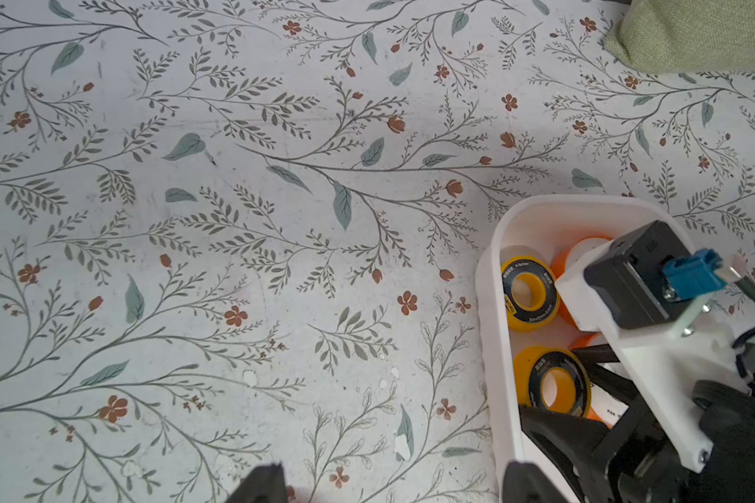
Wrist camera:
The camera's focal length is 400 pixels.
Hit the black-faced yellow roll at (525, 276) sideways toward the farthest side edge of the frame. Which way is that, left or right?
Left.
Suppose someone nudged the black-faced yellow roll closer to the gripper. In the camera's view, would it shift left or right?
Left.
